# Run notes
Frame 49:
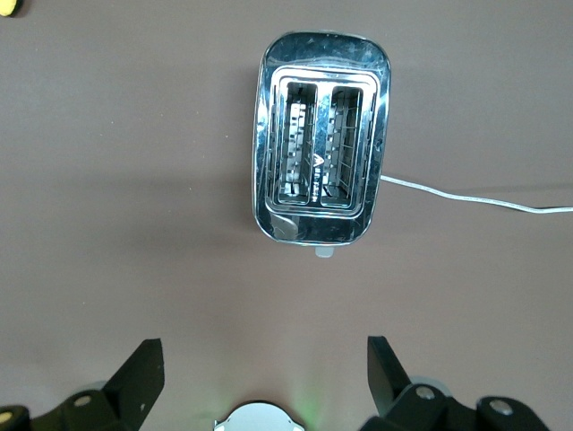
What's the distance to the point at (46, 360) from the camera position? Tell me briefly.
The camera is 679 millimetres from the point at (46, 360).

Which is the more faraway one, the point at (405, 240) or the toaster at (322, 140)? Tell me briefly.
I'd go with the point at (405, 240).

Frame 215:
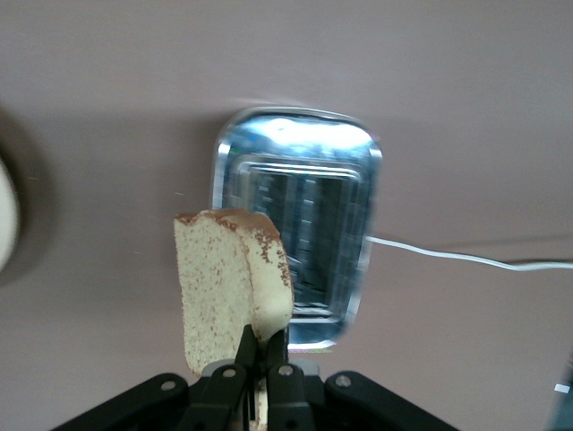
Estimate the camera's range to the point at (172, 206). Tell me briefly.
The point at (172, 206) sits about 492 millimetres away.

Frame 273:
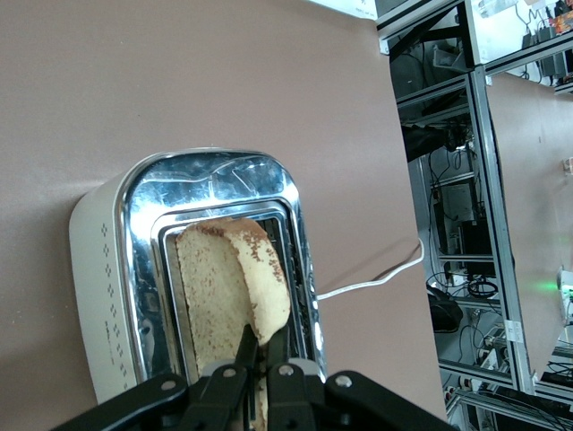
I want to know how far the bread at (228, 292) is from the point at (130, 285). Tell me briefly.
77 millimetres or so.

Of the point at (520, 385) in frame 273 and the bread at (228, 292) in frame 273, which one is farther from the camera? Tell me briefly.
The point at (520, 385) in frame 273, I'd say.

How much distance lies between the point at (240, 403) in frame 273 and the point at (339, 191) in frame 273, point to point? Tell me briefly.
Close to 531 millimetres.

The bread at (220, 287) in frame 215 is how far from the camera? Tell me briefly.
173 millimetres.

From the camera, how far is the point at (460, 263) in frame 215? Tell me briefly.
Roughly 579 millimetres from the viewpoint.

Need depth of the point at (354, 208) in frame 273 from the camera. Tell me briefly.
Somewhere near 639 millimetres.

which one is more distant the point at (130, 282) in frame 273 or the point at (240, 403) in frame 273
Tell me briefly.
That's the point at (130, 282) in frame 273.

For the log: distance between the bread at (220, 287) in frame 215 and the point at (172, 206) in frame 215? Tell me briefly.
roughly 348 millimetres

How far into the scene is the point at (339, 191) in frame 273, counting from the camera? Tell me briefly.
Somewhere near 615 millimetres.

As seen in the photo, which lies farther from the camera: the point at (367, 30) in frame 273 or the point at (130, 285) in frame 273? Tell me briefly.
the point at (367, 30) in frame 273

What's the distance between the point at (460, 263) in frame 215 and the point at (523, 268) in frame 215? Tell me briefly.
It's about 123 millimetres.

